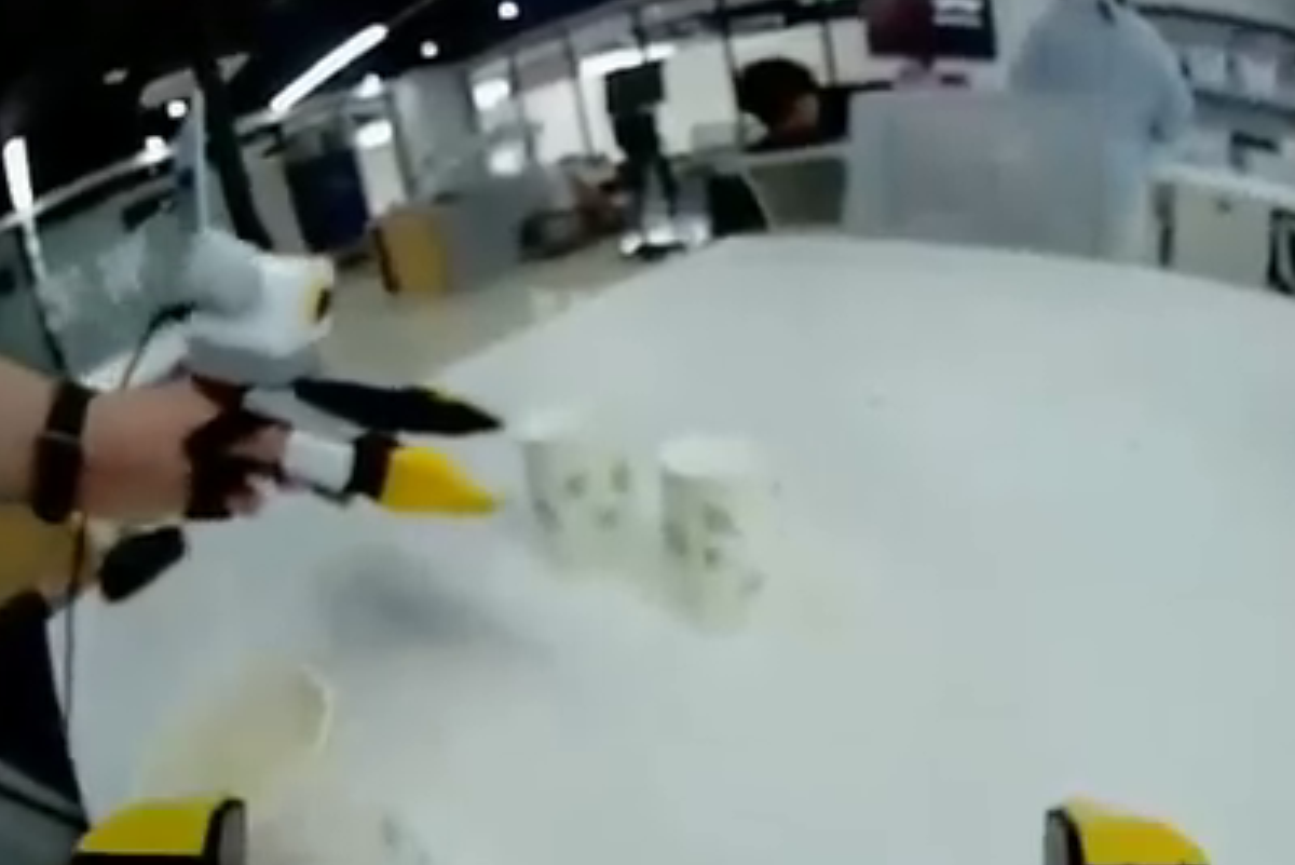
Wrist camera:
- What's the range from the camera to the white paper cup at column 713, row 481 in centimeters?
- 29.9cm
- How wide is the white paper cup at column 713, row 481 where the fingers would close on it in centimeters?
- 5.3cm
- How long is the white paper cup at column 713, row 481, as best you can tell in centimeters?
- 9.2cm
